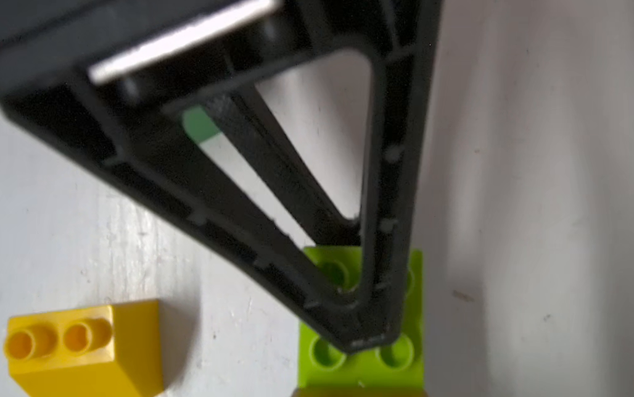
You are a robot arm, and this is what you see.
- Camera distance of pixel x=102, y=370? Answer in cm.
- approx. 12.6 cm
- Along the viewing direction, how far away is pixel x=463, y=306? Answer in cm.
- approx. 14.2 cm
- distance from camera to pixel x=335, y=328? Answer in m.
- approx. 0.089 m
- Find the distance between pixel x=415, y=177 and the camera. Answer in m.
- approx. 0.071 m
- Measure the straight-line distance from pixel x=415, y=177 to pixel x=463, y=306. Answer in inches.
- approx. 3.5 in
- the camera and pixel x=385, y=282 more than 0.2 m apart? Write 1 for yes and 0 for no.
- 0
